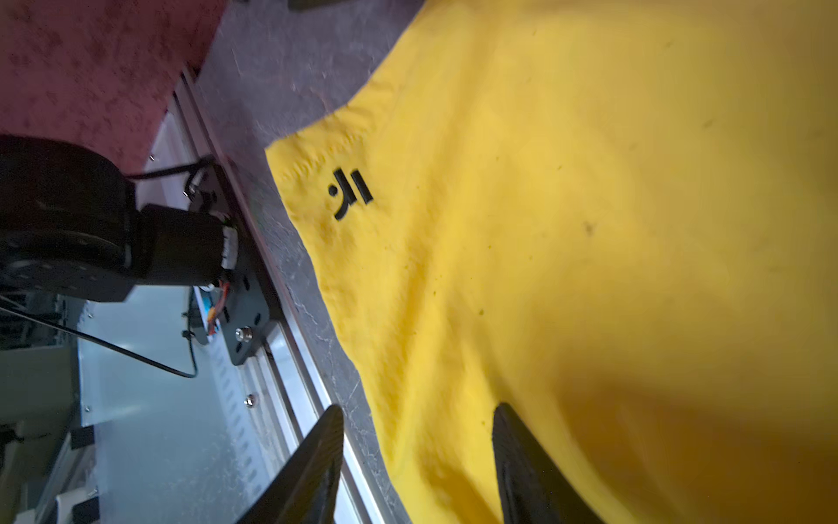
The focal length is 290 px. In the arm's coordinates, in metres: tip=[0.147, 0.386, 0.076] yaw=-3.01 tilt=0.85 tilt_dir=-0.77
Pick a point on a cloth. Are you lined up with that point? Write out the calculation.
Cloth: pixel (577, 257)
Going straight down, the gripper lands at: (477, 385)
Gap right in the image ≈ 0.045 m
Gap up in the image ≈ 0.053 m
Image right, in the arm's axes = (cos(yaw), sin(yaw)) = (cos(-3.01), sin(-3.01)) = (-0.991, -0.131)
Image up, in the arm's axes = (-sin(yaw), cos(yaw)) = (0.131, -0.991)
Move = gap right × image right + gap up × image up = 0.045 × (-0.991, -0.131) + 0.053 × (0.131, -0.991) = (-0.038, -0.058) m
Goal = tip + move = (0.147, 0.386) + (-0.038, -0.058) = (0.109, 0.328) m
Length of the move = √((-0.038)² + (-0.058)²) = 0.069 m
Lined up (within 0.02 m)? 0.069 ≥ 0.02, so no
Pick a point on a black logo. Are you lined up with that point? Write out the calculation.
Black logo: pixel (350, 199)
Going straight down, the gripper lands at: (477, 385)
Gap right in the image ≈ -0.073 m
Gap up in the image ≈ 0.096 m
Image right, in the arm's axes = (cos(yaw), sin(yaw)) = (cos(-3.01), sin(-3.01)) = (-0.991, -0.131)
Image up, in the arm's axes = (-sin(yaw), cos(yaw)) = (0.131, -0.991)
Move = gap right × image right + gap up × image up = -0.073 × (-0.991, -0.131) + 0.096 × (0.131, -0.991) = (0.085, -0.086) m
Goal = tip + move = (0.147, 0.386) + (0.085, -0.086) = (0.232, 0.300) m
Length of the move = √(0.085² + (-0.086)²) = 0.121 m
Lined up (within 0.02 m)? 0.121 ≥ 0.02, so no
